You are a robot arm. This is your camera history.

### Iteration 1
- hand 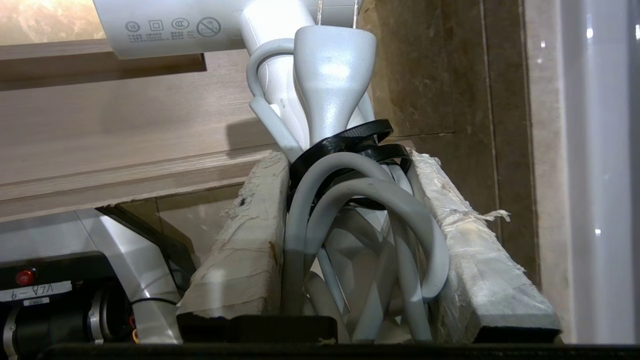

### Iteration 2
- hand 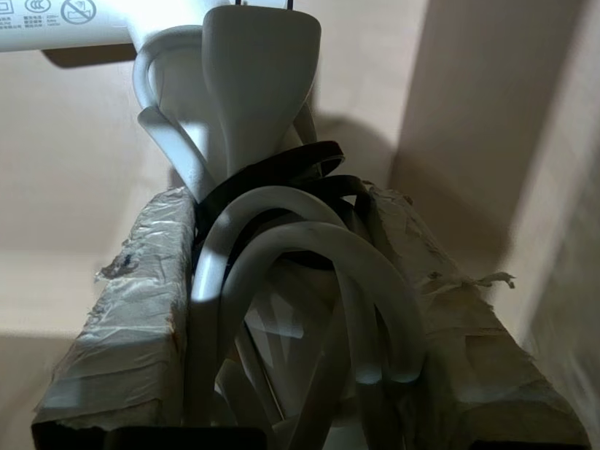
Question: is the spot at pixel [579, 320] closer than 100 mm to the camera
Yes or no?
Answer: no

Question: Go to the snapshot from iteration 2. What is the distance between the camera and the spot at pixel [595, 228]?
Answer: 267 mm

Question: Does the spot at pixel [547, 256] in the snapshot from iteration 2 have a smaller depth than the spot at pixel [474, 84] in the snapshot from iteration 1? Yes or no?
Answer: yes

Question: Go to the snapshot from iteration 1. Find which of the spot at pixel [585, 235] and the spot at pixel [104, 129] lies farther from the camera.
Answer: the spot at pixel [104, 129]

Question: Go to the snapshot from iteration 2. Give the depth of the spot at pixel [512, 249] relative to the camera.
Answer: 311 mm

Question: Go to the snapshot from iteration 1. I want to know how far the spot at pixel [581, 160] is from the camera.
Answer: 331 mm

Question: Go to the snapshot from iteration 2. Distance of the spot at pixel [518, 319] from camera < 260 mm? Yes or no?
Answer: no

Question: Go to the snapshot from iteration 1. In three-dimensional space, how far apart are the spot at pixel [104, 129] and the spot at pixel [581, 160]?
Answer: 660 mm

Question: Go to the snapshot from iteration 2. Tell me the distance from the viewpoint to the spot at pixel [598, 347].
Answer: 268 mm

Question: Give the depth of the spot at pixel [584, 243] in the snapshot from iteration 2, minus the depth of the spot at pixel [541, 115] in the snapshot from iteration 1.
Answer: -62 mm

